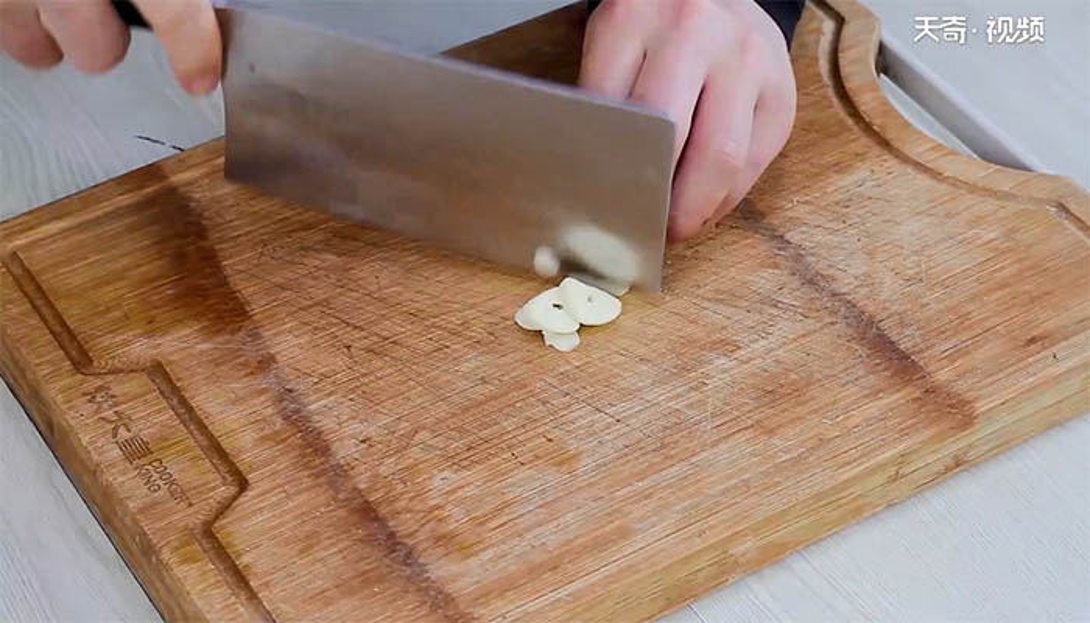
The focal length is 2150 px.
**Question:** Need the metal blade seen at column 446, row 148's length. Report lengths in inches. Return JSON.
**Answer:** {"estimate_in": 7.3}

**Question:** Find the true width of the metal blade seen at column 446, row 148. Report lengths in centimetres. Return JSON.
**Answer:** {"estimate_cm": 7.2}

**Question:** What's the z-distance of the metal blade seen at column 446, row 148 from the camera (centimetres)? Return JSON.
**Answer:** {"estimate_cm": 86.8}

